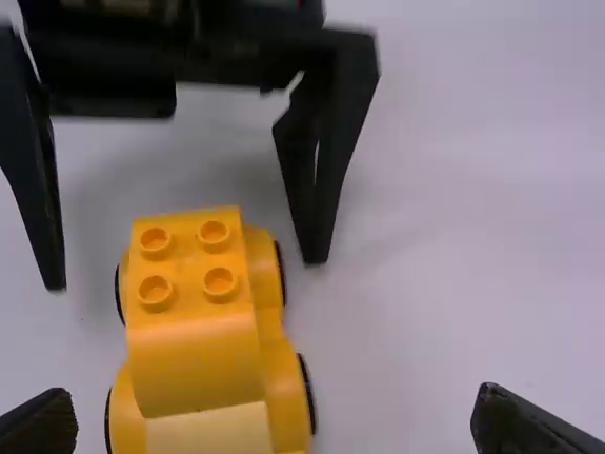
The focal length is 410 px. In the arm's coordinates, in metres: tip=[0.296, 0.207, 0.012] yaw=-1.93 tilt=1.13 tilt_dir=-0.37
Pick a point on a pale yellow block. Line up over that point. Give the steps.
Pale yellow block: at (216, 450)
Going straight down, the gripper lands at: (272, 435)
Error right in the image: about -0.015 m
Error up in the image: about -0.003 m
Image right, in the arm's axes = (cos(yaw), sin(yaw)) = (cos(-1.93), sin(-1.93)) = (-0.352, -0.936)
Image up, in the arm's axes = (-sin(yaw), cos(yaw)) = (0.936, -0.352)
Move = error right * image right + error up * image up = -0.015 * (-0.352, -0.936) + (-0.003) * (0.936, -0.352) = (0.002, 0.015) m
New position = tip + move = (0.296, 0.207) + (0.002, 0.015) = (0.298, 0.222) m
Length of the move = sqrt(0.002^2 + 0.015^2) = 0.015 m
Lined up already (within 0.02 m)? 0.015 < 0.02, so yes
